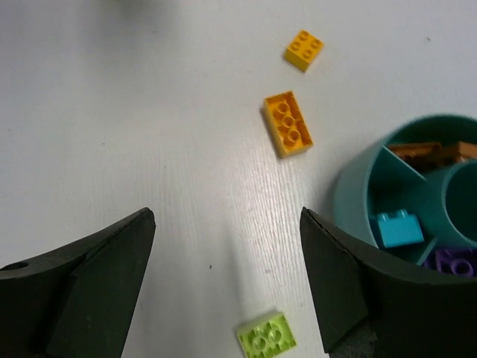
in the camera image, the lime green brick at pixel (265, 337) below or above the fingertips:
Below.
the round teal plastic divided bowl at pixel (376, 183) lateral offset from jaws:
Right: 13.5 cm.
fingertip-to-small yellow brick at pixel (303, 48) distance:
25.2 cm.
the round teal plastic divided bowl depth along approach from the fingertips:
9.1 cm.
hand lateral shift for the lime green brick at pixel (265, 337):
Right: 3.1 cm.
